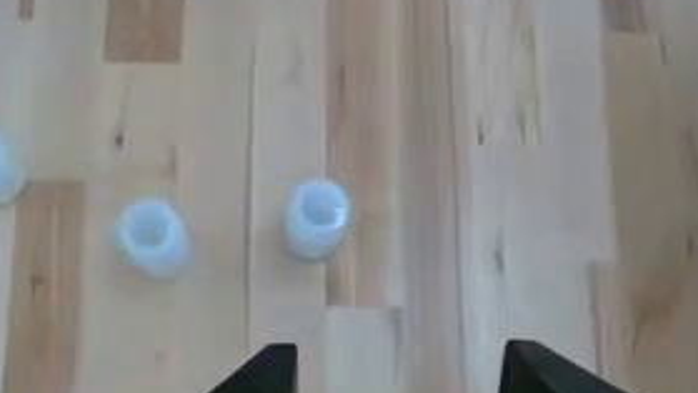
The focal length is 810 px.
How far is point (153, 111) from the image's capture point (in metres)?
0.486

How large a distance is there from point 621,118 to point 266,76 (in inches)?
8.76

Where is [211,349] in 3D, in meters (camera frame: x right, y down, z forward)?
(-0.078, 0.086, 0.451)

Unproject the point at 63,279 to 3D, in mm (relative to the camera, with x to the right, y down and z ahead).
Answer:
(-162, 47, 453)

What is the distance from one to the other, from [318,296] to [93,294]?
0.128m

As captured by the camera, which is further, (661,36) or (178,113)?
(661,36)

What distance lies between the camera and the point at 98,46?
0.494 metres

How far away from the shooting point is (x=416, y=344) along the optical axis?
18.27 inches

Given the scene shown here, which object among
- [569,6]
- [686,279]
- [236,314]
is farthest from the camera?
[569,6]

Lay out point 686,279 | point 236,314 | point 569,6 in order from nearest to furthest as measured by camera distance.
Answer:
point 236,314 → point 686,279 → point 569,6

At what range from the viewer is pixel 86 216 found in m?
0.464

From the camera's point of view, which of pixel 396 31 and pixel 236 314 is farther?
pixel 396 31

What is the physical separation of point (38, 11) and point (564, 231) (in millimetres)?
345

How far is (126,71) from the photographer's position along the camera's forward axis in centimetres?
49.1

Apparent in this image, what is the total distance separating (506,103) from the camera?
51.1cm

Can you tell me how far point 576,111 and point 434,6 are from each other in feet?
0.364

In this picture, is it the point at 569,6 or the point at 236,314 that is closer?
the point at 236,314

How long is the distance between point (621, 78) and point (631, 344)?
16.7 centimetres

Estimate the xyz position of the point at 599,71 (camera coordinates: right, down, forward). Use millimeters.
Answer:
(158, -78, 524)

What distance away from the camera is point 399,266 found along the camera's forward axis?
0.476 metres

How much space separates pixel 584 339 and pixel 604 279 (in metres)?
0.039

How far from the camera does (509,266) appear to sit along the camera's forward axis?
483 millimetres

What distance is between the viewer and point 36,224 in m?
0.460
